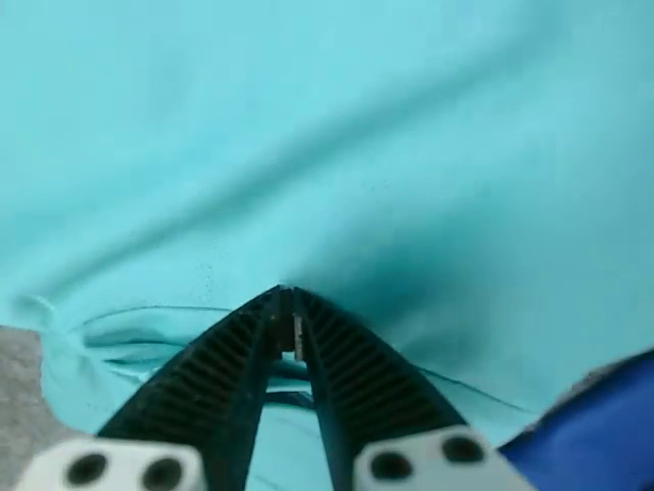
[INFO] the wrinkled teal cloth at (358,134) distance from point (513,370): 8.4 cm.
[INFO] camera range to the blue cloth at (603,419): 14.1 cm.
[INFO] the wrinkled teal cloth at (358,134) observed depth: 11.0 cm.
